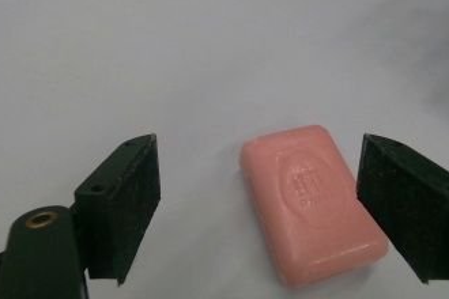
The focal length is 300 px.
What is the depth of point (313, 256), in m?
0.128
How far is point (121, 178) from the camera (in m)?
0.072
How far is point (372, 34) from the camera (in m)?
0.257
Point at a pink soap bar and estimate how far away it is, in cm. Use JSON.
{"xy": [325, 237], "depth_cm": 13.2}
